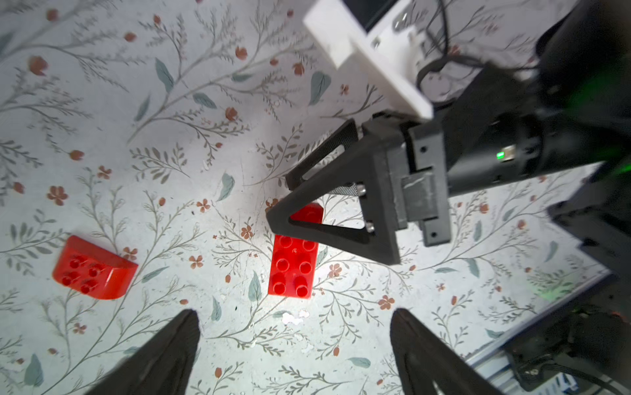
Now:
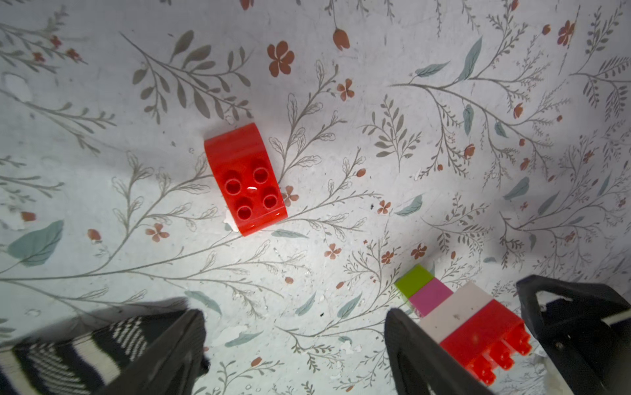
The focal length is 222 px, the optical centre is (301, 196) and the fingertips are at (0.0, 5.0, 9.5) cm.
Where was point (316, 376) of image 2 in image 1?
[286, 357]
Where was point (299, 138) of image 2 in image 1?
[105, 219]
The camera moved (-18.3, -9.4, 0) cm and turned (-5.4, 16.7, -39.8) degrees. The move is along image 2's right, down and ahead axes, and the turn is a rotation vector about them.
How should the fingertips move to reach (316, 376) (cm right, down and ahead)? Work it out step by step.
In image 1: (286, 357)
Lens distortion: small
With the camera's turn undone = (286, 357) rotated by (5.4, -16.7, 39.8) degrees = (122, 275)
Parallax in x = 122 - 316 = -194 px
Pixels from centre = 122 - 301 = -179 px
Depth = (focal length · move right - pixels from centre · move ahead) / parallax = (222 · (-18.3) - (-179) · 0) / (-194) = (-4062.6 - 0) / (-194) = -4062.6 / (-194) = 20.9 cm
Right of the camera ≈ 1.5 cm
Down from the camera ≈ 15.9 cm
From the fingertips = (right, down, depth) - fingertips = (1.5, 15.9, 20.9) - (0.0, 5.0, 9.5) = (1.5, 10.9, 11.4) cm
Would the fingertips close on that exact spot? no
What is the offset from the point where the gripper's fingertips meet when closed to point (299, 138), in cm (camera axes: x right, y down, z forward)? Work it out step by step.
In image 1: (105, 219)
Lens distortion: small
With the camera's turn undone = (105, 219) rotated by (5.4, -16.7, 39.8) degrees = (-1, -11)
Parallax in x = -1 - 299 = -300 px
Pixels from centre = -1 - 301 = -302 px
Depth = (focal length · move right - pixels from centre · move ahead) / parallax = (222 · (-18.3) - (-302) · 0) / (-300) = (-4062.6 - 0) / (-300) = -4062.6 / (-300) = 13.5 cm
Right of the camera ≈ -0.1 cm
Down from the camera ≈ -3.3 cm
From the fingertips = (right, down, depth) - fingertips = (-0.1, -3.3, 13.5) - (0.0, 5.0, 9.5) = (-0.1, -8.3, 4.0) cm
Would the fingertips close on that exact spot? no
